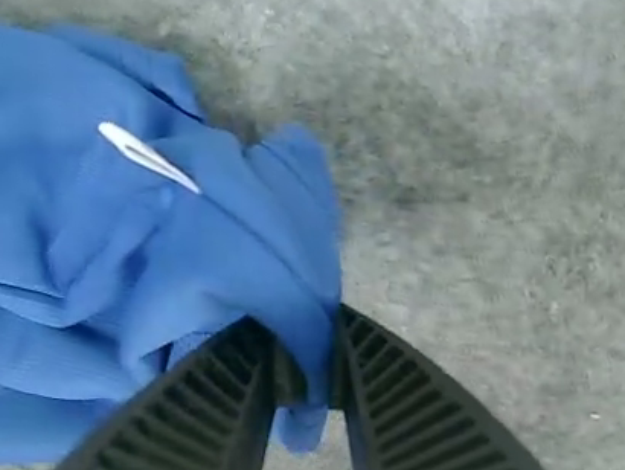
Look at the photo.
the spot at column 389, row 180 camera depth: 21 cm
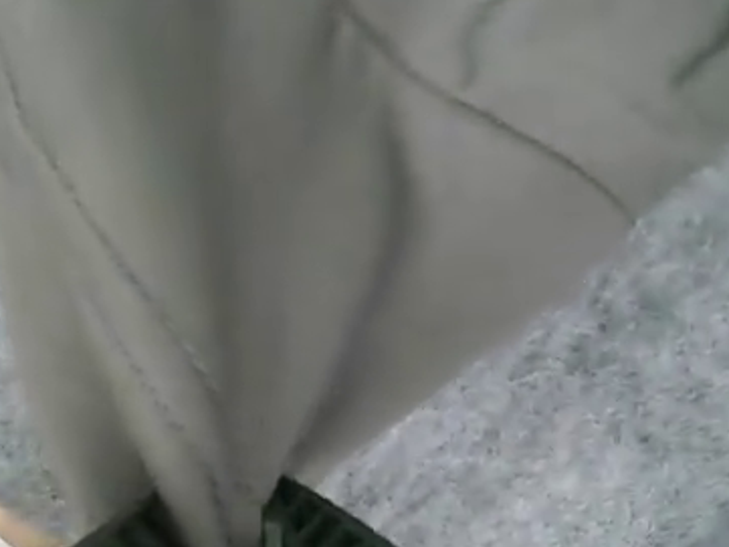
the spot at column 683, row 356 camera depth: 24 cm
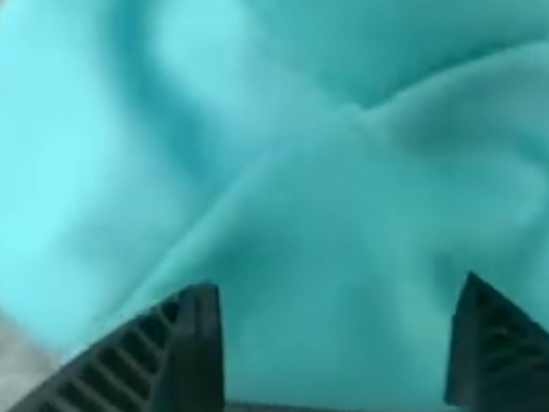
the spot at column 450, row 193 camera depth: 14 cm
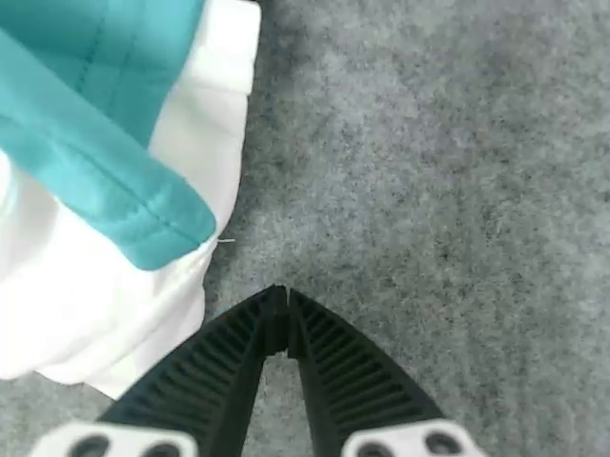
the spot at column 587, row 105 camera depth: 14 cm
